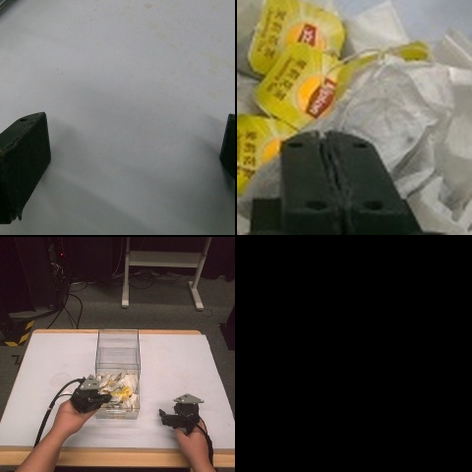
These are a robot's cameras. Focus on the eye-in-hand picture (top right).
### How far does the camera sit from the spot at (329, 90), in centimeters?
The z-distance from the camera to the spot at (329, 90) is 15.9 centimeters.

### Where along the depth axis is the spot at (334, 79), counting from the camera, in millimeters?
In this image, the depth of the spot at (334, 79) is roughly 162 millimeters.

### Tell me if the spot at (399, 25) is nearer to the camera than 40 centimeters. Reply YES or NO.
YES

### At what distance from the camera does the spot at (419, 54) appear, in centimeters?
In this image, the depth of the spot at (419, 54) is roughly 16.1 centimeters.

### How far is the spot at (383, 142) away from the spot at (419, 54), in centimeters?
A string stretched from the spot at (383, 142) to the spot at (419, 54) would measure 5.7 centimeters.

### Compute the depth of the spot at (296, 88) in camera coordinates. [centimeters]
From the viewpoint of this photo, the spot at (296, 88) is 15.7 centimeters away.

